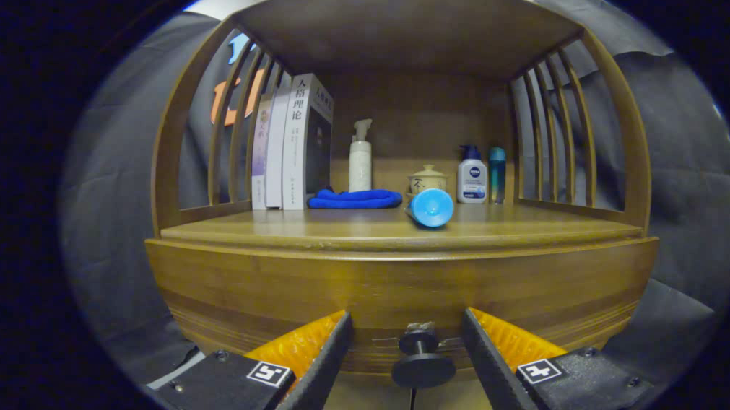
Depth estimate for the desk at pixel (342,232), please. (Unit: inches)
About 6.4 in from the camera.
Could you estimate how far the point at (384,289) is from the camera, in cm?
Roughly 13.2 cm.
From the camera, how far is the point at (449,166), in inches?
Around 18.4 in.
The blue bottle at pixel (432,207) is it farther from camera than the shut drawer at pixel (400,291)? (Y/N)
Y
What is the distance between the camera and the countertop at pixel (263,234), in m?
It's about 0.161 m away.
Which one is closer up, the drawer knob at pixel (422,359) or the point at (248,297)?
Going with the drawer knob at pixel (422,359).
